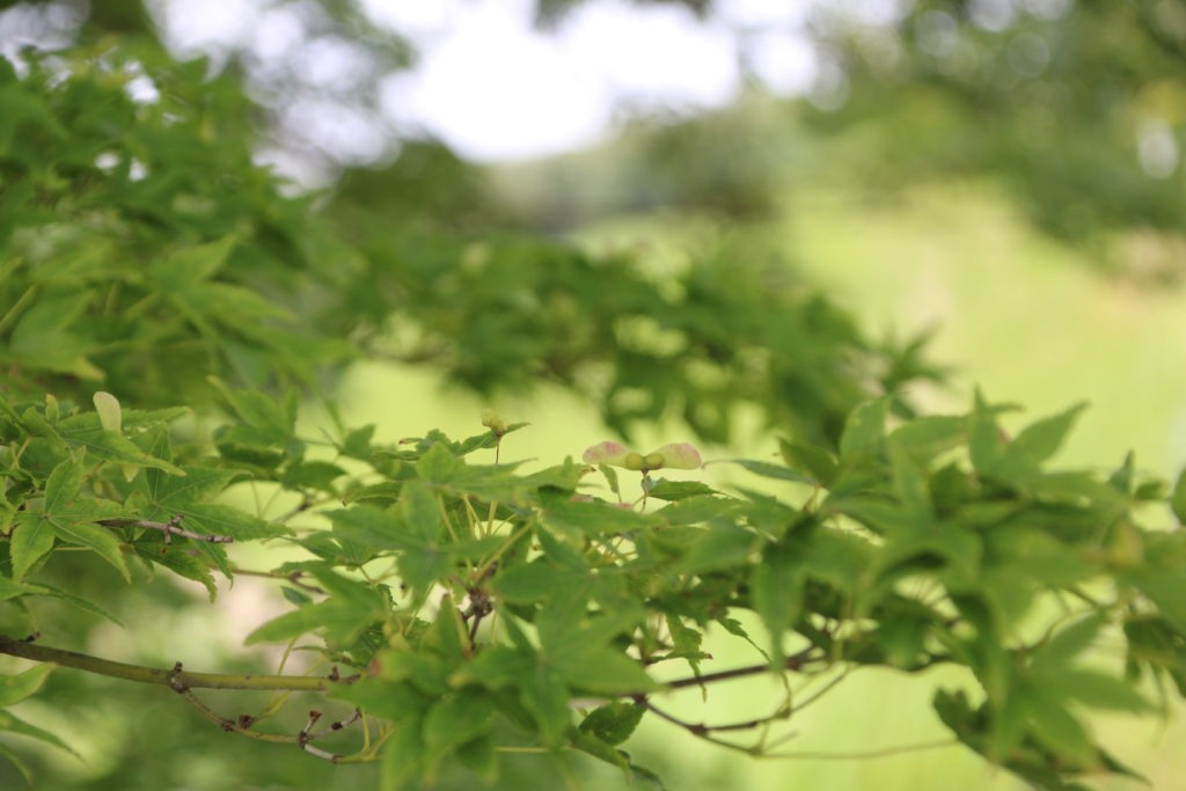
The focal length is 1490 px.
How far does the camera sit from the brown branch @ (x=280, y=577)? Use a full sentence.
The z-distance from the camera to the brown branch @ (x=280, y=577) is 43.7 cm.
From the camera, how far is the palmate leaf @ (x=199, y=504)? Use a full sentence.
Along the camera's viewing axis, the palmate leaf @ (x=199, y=504) is 42.7 cm out.
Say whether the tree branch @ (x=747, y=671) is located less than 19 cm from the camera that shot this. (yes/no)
No.
